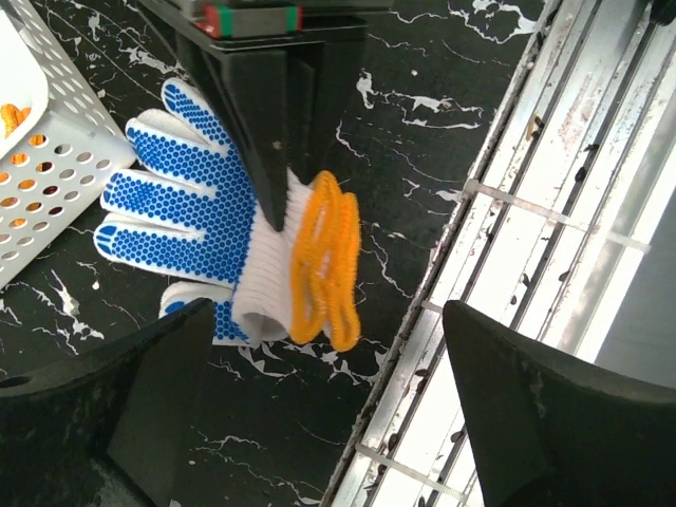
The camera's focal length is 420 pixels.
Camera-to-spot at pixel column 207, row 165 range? 25.1 cm
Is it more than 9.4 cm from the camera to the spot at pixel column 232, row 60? yes
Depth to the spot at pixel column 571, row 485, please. 7.1 cm
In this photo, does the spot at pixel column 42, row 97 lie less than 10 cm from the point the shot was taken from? no
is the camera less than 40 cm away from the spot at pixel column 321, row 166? yes
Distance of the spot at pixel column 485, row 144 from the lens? 23.3 cm
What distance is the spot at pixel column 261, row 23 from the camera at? 12.6 cm
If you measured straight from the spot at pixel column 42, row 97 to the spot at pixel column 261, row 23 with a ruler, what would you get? 13.7 cm
